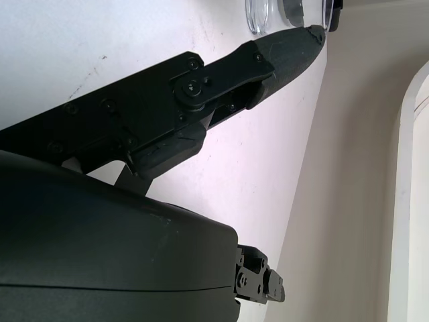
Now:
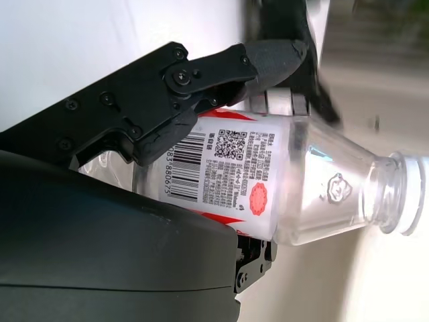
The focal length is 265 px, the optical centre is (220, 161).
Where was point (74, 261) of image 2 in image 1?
on the gripper
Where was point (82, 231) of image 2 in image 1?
on the gripper
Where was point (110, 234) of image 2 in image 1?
on the gripper
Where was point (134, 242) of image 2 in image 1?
on the gripper
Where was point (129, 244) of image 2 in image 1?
on the gripper
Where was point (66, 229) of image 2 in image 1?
on the gripper
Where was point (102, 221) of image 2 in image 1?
on the gripper
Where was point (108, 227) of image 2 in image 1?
on the gripper
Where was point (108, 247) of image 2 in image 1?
on the gripper
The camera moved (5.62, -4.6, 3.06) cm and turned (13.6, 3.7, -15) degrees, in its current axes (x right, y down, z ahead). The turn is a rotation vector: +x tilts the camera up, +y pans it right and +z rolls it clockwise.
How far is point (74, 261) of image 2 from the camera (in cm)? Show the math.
Same point in image 1: it moves with the camera, so can't triangulate
Depth ≈ 5.2 cm
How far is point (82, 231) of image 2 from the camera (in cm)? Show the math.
Same point in image 1: it moves with the camera, so can't triangulate
Depth ≈ 5.3 cm
